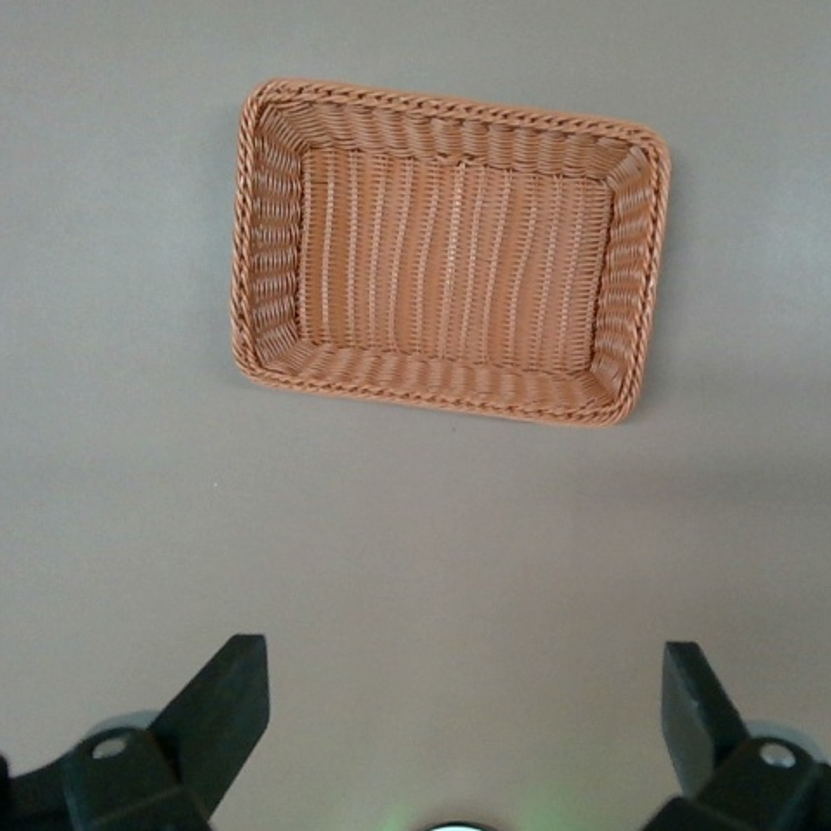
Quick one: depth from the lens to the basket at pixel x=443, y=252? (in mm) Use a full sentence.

The basket at pixel x=443, y=252 appears at a camera distance of 606 mm.

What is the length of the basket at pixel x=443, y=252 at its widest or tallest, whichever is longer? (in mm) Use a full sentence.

The object referred to as the basket at pixel x=443, y=252 is roughly 347 mm long.

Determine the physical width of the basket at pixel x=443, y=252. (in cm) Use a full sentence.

The basket at pixel x=443, y=252 has a width of 24.6 cm.

